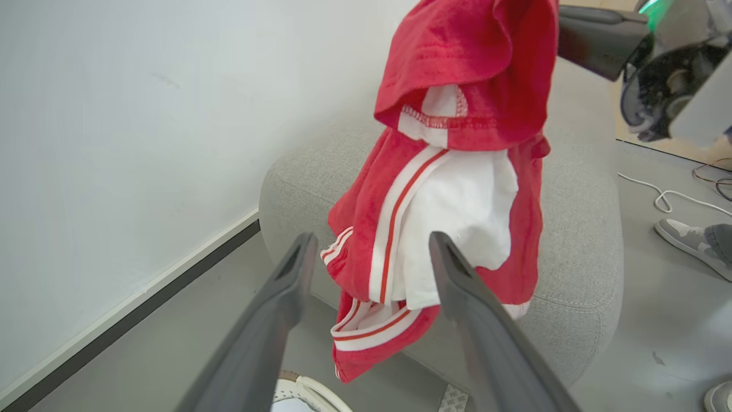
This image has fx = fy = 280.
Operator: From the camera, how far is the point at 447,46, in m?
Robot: ~0.134 metres
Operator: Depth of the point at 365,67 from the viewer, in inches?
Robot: ~35.9 inches
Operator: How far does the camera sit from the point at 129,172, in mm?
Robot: ~478 millimetres
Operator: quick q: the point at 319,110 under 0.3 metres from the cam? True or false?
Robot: false
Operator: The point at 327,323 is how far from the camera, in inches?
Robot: ~24.1 inches
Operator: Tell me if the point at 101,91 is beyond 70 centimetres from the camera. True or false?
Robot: false
